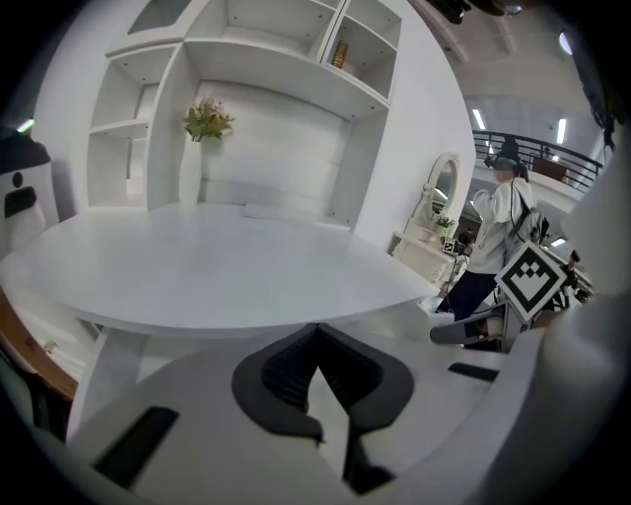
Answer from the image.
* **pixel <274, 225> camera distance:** 41.8 cm
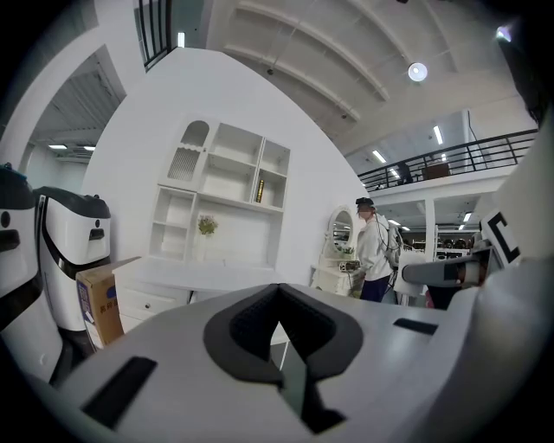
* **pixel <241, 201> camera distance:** 95.6 cm
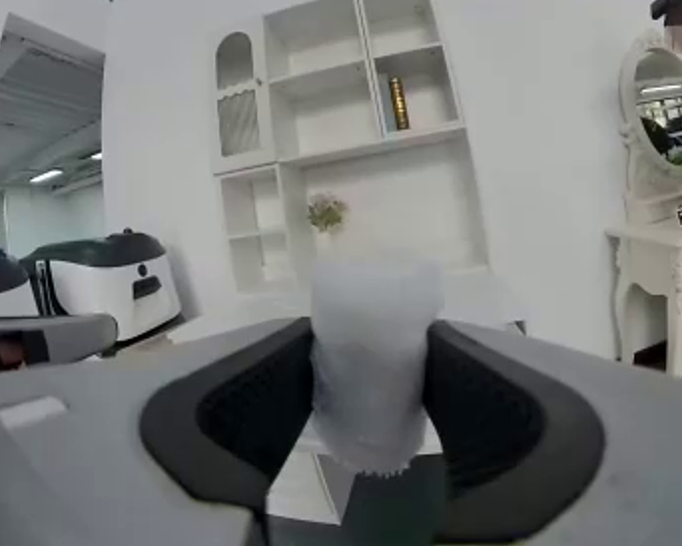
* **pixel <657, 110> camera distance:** 84.7 cm
